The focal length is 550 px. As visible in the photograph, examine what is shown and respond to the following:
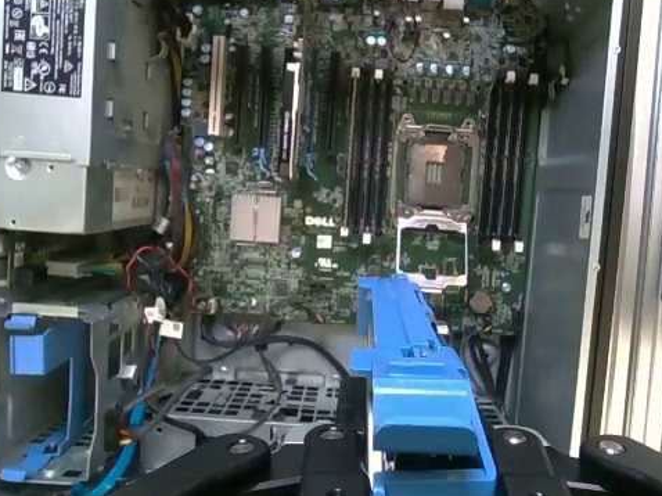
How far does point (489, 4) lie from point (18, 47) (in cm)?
37.3

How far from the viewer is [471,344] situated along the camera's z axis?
0.525 metres

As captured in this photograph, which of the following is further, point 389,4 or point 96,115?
point 389,4

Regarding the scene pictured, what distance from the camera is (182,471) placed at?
0.101m

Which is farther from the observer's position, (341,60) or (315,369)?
(315,369)

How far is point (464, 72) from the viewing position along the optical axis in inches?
18.74

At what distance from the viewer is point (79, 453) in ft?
1.382

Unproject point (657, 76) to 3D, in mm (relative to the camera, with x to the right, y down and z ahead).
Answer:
(310, -163, 499)

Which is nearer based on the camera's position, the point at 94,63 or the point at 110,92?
the point at 94,63

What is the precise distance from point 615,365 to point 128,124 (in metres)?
0.499

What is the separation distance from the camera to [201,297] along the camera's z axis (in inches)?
20.31

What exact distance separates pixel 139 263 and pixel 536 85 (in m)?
0.376

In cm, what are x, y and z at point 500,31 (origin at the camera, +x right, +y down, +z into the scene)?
(15.2, -19.5, 47.9)

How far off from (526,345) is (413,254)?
0.133m

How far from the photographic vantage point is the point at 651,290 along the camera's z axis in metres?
0.528

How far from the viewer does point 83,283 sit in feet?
1.443

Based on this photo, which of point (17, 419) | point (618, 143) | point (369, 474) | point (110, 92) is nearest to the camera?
point (369, 474)

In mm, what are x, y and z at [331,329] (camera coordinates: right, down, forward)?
(1, 76, 522)

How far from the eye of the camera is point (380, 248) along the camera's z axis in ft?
1.651

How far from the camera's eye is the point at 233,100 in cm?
49.3

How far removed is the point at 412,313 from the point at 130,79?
1.051 ft

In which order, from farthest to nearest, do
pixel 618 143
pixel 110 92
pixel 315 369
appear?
1. pixel 315 369
2. pixel 110 92
3. pixel 618 143

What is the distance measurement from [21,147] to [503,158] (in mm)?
380
